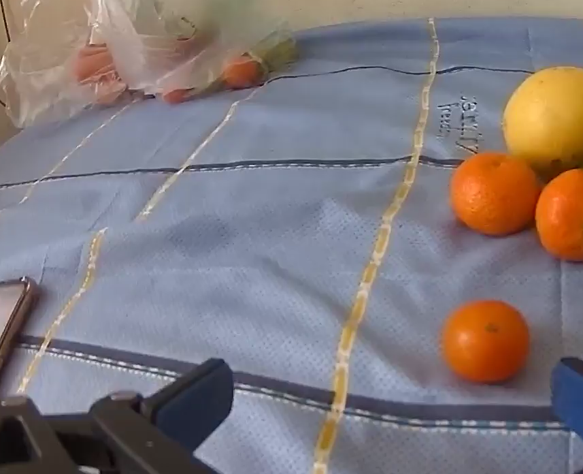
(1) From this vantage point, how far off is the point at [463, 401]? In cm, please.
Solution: Around 15.8 cm.
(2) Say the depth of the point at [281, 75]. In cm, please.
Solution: I'd say 47.2 cm.
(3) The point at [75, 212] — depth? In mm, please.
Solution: That's 339 mm.
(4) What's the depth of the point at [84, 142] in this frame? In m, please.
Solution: About 0.452 m from the camera.
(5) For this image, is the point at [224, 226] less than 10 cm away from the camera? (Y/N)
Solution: N
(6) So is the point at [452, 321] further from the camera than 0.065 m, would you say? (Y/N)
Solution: Y
